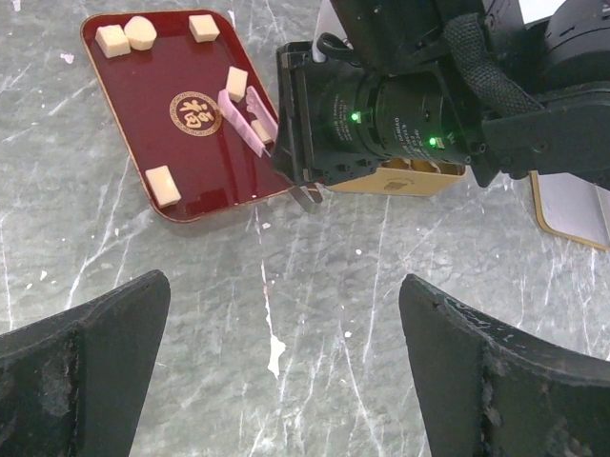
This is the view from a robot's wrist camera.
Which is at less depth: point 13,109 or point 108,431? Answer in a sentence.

Point 108,431 is nearer the lens.

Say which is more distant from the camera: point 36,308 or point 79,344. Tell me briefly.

Point 36,308, I'd say.

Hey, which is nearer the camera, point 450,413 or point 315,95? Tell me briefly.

Point 450,413, by the look of it.

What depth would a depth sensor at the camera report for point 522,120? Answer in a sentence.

That's 168mm.

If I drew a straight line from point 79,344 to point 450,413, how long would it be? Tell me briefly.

Approximately 87mm.

